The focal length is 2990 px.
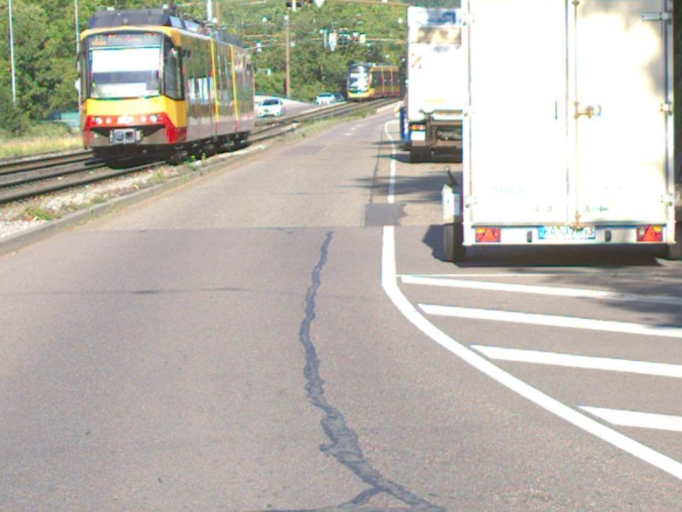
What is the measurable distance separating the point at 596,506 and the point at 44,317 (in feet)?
33.9

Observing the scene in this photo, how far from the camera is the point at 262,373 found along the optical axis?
16999 mm

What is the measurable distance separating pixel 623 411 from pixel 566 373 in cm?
220

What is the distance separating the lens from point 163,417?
1474 centimetres

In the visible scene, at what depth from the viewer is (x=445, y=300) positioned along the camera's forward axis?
74.7 feet

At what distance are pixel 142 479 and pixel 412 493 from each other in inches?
47.6

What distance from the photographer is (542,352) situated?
59.9 ft

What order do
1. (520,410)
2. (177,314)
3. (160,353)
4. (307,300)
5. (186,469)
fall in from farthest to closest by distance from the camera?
(307,300) > (177,314) > (160,353) > (520,410) > (186,469)

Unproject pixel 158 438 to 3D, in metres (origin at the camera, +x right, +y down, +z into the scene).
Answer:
(-0.84, 0.83, 13.82)

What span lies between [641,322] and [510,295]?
2.75m

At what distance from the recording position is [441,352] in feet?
60.1

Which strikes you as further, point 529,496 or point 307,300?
point 307,300

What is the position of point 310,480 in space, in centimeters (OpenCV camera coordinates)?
(-12, 91, 1229)

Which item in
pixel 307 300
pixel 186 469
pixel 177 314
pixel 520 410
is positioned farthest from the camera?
pixel 307 300

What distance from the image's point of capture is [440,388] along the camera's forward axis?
16053 mm

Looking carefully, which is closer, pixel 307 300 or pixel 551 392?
pixel 551 392

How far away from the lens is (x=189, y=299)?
23.3 m

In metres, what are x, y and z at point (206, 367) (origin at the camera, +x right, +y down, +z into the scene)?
(-0.78, 0.64, 17.40)

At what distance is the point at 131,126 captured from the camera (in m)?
72.4

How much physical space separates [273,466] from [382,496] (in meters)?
1.10

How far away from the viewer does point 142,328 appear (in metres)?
20.5

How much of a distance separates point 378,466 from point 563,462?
792 millimetres
